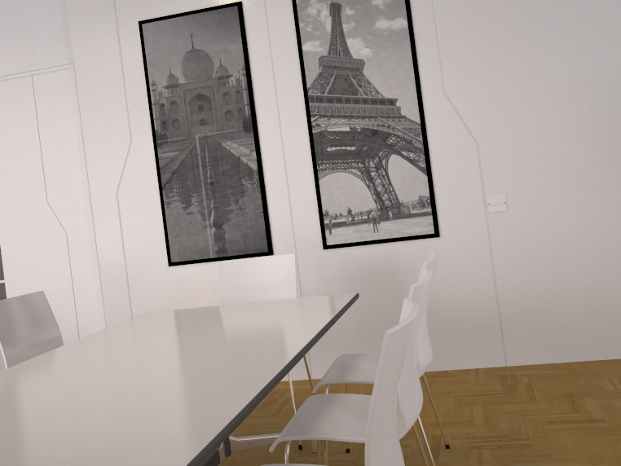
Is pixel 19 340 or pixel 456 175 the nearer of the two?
pixel 19 340

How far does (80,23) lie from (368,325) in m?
3.02

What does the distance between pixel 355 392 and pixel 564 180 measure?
187cm

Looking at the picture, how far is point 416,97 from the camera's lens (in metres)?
4.72

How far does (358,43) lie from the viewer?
4.77 m

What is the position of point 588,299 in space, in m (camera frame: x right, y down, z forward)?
(1.75, 0.41, 4.60)

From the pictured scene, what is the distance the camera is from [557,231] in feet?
15.1

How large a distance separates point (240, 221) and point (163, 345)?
220cm

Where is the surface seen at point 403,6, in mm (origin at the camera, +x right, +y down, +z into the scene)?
(615, -1488, 4693)

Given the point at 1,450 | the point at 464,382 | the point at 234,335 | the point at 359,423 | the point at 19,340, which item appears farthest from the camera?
the point at 464,382

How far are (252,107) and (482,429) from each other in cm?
260

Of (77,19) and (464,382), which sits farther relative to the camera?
(77,19)

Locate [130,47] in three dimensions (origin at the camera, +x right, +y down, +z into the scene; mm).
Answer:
(-1301, -1341, 5144)

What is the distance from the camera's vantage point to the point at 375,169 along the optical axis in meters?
4.81

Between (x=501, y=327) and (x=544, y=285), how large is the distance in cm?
39

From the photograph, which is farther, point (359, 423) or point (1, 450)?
point (359, 423)

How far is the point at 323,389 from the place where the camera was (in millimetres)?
4741

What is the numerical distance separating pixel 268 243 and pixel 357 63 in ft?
4.51

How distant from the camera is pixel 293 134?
16.2 feet

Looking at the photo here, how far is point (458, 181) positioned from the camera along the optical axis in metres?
4.72

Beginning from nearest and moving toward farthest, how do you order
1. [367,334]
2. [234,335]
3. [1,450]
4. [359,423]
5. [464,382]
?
[1,450]
[359,423]
[234,335]
[464,382]
[367,334]

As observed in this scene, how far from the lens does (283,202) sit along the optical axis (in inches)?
196

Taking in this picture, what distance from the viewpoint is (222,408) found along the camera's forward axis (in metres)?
1.88
